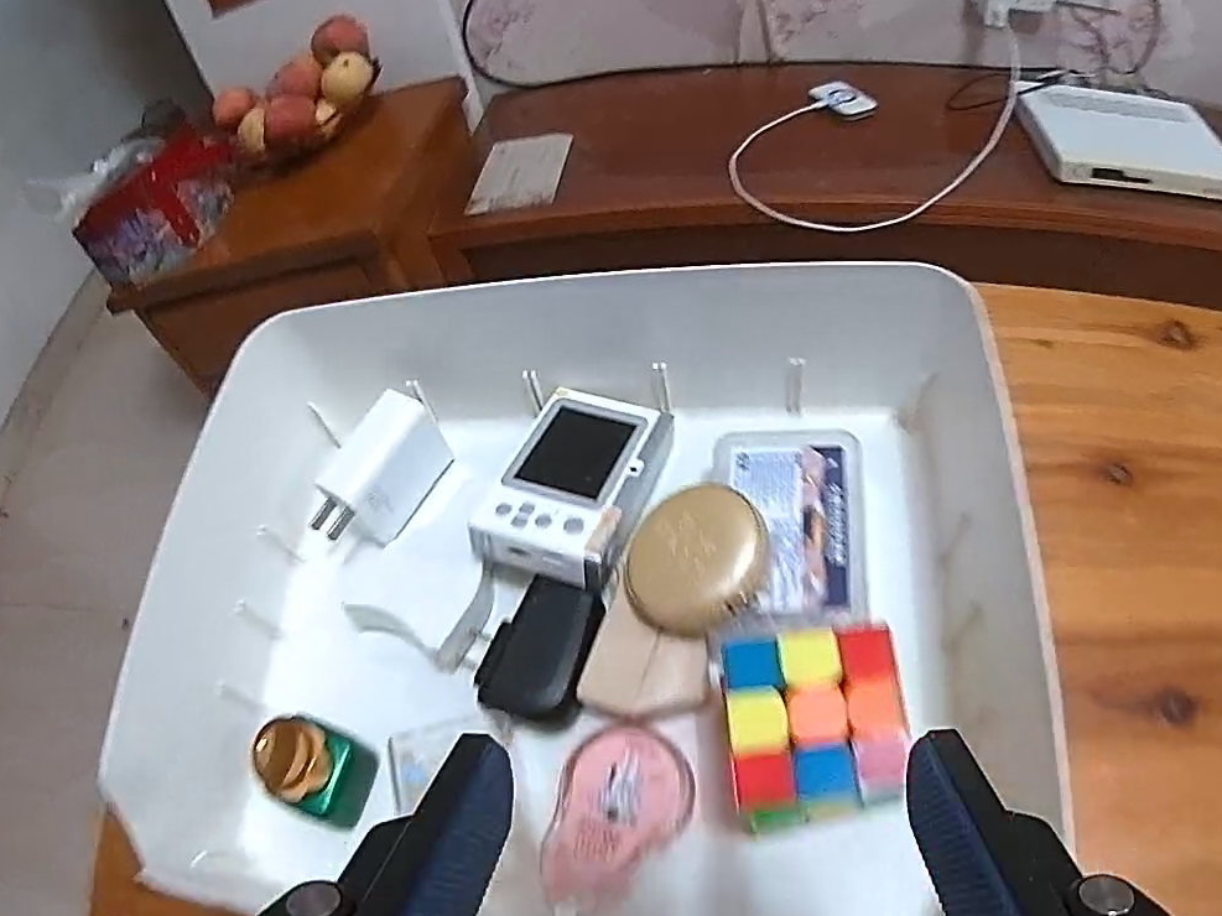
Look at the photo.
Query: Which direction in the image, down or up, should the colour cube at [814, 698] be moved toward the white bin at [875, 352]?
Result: up
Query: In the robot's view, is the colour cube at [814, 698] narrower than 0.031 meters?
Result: no
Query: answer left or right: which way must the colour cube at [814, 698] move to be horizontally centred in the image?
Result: left
